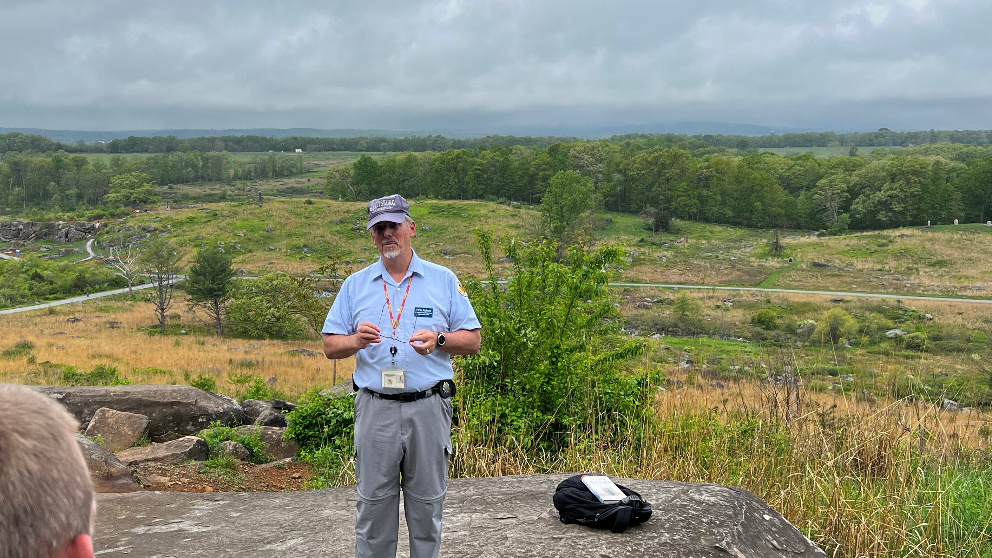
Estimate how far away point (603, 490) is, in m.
5.059
